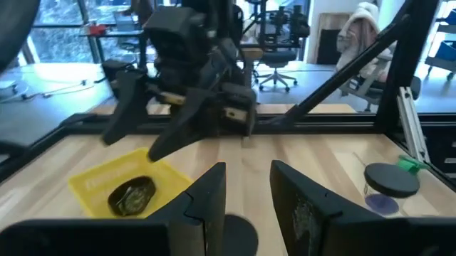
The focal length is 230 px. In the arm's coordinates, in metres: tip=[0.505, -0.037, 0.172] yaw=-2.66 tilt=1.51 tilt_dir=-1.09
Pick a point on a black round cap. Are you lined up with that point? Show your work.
Black round cap: pixel (390, 180)
Spot straight below the gripper: below the image
Offset right in the image ≈ 0.143 m
Offset up in the image ≈ 0.091 m
Image right, in the arm's axes = (cos(yaw), sin(yaw)) = (cos(-2.66), sin(-2.66)) = (-0.886, -0.463)
Image up, in the arm's axes = (-sin(yaw), cos(yaw)) = (0.463, -0.886)
Move = offset right × image right + offset up × image up = 0.143 × (-0.886, -0.463) + 0.091 × (0.463, -0.886) = (-0.085, -0.147) m
New position = tip + move = (0.505, -0.037) + (-0.085, -0.147) = (0.420, -0.184) m
Distance to move = √((-0.085)² + (-0.147)²) = 0.170 m
Lined up (within 0.02 m)? 0.170 ≥ 0.02, so no
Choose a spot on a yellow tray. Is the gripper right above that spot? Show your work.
Yellow tray: pixel (92, 184)
Spot straight below the gripper: below the image
Offset right in the image ≈ -0.202 m
Offset up in the image ≈ 0.166 m
Image right, in the arm's axes = (cos(yaw), sin(yaw)) = (cos(-2.66), sin(-2.66)) = (-0.886, -0.463)
Image up, in the arm's axes = (-sin(yaw), cos(yaw)) = (0.463, -0.886)
Move = offset right × image right + offset up × image up = -0.202 × (-0.886, -0.463) + 0.166 × (0.463, -0.886) = (0.256, -0.054) m
New position = tip + move = (0.505, -0.037) + (0.256, -0.054) = (0.761, -0.091) m
Distance to move = √(0.256² + (-0.054)²) = 0.262 m
Lined up (within 0.02 m)? 0.262 ≥ 0.02, so no
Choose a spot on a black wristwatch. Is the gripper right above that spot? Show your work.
Black wristwatch: pixel (130, 196)
Spot straight below the gripper: below the image
Offset right in the image ≈ -0.144 m
Offset up in the image ≈ 0.151 m
Image right, in the arm's axes = (cos(yaw), sin(yaw)) = (cos(-2.66), sin(-2.66)) = (-0.886, -0.463)
Image up, in the arm's axes = (-sin(yaw), cos(yaw)) = (0.463, -0.886)
Move = offset right × image right + offset up × image up = -0.144 × (-0.886, -0.463) + 0.151 × (0.463, -0.886) = (0.197, -0.067) m
New position = tip + move = (0.505, -0.037) + (0.197, -0.067) = (0.702, -0.104) m
Distance to move = √(0.197² + (-0.067)²) = 0.208 m
Lined up (within 0.02 m)? 0.208 ≥ 0.02, so no
